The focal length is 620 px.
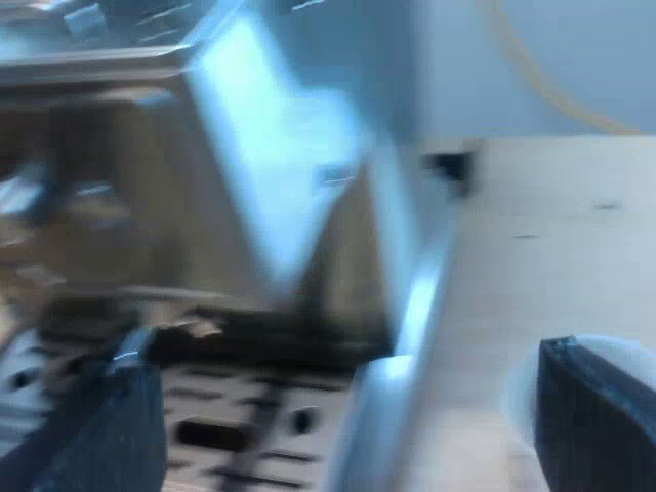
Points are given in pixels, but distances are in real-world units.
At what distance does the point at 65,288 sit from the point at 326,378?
195 mm

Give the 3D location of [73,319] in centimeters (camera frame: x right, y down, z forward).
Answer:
(-20.8, 4.9, 49.7)

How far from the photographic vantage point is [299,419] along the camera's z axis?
390 mm

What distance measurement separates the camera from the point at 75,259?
0.238 m

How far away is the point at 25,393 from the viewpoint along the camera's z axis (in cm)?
45.4

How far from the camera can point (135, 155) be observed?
18.5cm

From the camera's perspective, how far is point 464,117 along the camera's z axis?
38.82 inches

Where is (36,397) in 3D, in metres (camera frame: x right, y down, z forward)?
(-0.214, 0.100, 0.449)

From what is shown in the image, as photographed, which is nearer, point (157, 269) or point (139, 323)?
point (157, 269)

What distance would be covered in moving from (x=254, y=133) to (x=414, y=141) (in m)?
0.189

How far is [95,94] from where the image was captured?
175 mm

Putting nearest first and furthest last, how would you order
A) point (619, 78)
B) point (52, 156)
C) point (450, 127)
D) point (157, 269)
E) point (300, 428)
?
point (52, 156)
point (157, 269)
point (300, 428)
point (619, 78)
point (450, 127)

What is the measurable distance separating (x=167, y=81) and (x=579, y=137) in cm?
52.9

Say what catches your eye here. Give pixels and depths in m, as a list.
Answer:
- wooden table [554, 246]: 0.519 m

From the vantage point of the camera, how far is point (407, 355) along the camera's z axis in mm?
411

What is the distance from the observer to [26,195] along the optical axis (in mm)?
208

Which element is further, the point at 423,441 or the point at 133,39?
the point at 423,441
